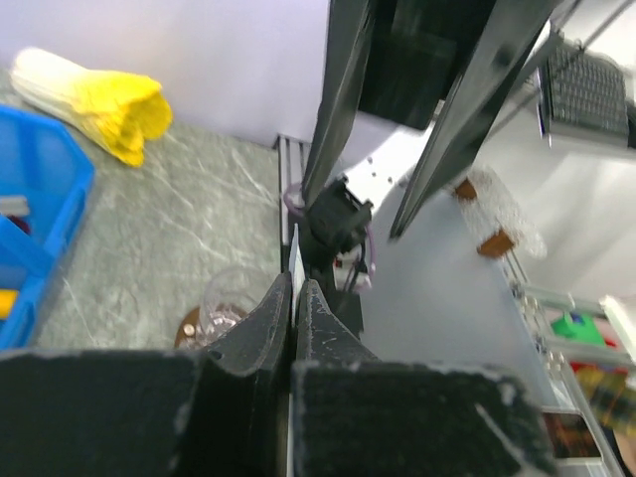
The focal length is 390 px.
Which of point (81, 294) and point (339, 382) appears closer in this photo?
point (339, 382)

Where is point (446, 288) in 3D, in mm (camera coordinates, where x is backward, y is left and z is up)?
(-717, -240, -88)

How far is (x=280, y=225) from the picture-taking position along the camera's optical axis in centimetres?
63.4

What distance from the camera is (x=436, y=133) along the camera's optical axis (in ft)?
0.499

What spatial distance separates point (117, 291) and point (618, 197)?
1.297 metres

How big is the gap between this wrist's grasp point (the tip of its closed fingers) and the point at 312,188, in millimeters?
44

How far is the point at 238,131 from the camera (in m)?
0.749

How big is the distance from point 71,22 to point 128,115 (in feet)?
0.624

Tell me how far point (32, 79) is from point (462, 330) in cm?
75.4

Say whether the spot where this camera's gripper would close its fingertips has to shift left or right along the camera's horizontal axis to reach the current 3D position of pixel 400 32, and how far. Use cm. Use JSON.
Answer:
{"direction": "right", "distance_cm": 4.4}

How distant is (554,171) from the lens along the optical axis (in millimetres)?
1019

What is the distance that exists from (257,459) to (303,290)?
6.7 cm

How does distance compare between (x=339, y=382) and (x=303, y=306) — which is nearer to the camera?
(x=339, y=382)

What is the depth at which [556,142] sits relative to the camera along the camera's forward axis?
57.1cm

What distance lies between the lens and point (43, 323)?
401 millimetres

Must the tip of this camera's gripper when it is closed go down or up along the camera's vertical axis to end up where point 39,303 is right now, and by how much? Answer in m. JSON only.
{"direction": "down", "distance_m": 0.043}

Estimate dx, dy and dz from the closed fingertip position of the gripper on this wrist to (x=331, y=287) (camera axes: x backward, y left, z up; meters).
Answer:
(-0.431, -0.028, -0.052)

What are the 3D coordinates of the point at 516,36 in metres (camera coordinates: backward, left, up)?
(-0.142, -0.074, 0.076)

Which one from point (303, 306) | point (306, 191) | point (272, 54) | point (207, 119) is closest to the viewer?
point (303, 306)

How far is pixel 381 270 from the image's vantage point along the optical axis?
67.0cm

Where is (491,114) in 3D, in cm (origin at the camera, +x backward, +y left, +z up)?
(-18.2, -8.2, 5.9)

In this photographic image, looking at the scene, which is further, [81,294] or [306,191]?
[81,294]

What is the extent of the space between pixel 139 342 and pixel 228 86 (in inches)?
17.91

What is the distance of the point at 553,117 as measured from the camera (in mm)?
573

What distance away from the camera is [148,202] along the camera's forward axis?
55.0 centimetres

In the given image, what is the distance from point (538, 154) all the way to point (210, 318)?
90.9 cm

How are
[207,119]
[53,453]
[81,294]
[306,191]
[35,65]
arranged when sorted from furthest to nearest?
1. [207,119]
2. [35,65]
3. [81,294]
4. [306,191]
5. [53,453]
